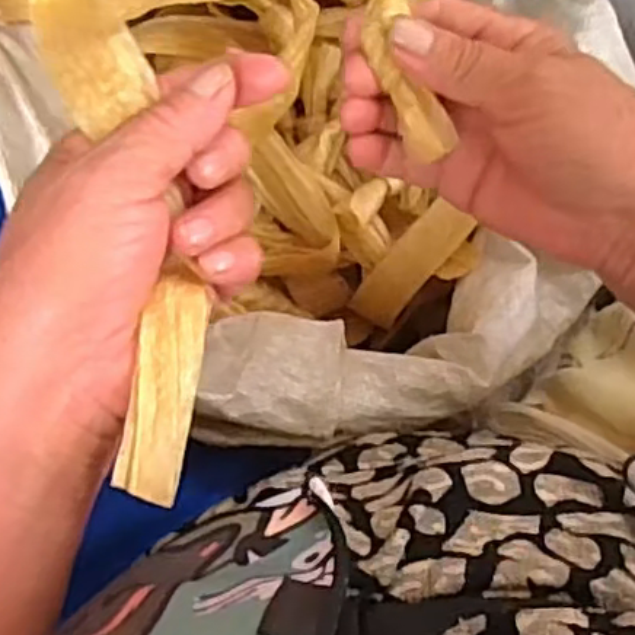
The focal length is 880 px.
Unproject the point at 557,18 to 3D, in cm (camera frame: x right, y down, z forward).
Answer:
(11.9, -14.9, 42.9)

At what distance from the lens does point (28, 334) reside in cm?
25.6

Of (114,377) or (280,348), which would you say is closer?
(114,377)

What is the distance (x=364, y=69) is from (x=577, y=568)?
0.183 m

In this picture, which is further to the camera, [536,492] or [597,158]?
[597,158]

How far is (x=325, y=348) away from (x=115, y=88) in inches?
5.50

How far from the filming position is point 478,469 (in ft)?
0.896

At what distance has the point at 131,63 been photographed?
0.293m

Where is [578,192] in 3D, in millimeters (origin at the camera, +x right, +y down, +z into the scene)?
(93, -44, 306)

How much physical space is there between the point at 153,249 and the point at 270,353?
0.354 feet

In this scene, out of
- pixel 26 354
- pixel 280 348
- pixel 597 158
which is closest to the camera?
pixel 26 354

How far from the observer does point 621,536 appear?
26.0 centimetres

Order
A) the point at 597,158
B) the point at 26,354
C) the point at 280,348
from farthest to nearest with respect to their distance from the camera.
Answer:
the point at 280,348, the point at 597,158, the point at 26,354

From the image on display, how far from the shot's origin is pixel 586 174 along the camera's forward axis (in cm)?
30.0

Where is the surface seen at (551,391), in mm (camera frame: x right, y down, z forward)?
(123, 39, 455)

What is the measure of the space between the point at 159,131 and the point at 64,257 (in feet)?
0.160

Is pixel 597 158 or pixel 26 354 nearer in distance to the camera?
pixel 26 354

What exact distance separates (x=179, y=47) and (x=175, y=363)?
9.31 inches

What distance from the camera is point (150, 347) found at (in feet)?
0.908

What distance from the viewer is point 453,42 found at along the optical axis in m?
0.301

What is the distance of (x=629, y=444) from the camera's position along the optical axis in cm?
40.0

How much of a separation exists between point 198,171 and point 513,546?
0.153 meters

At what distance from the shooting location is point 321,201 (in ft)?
1.442
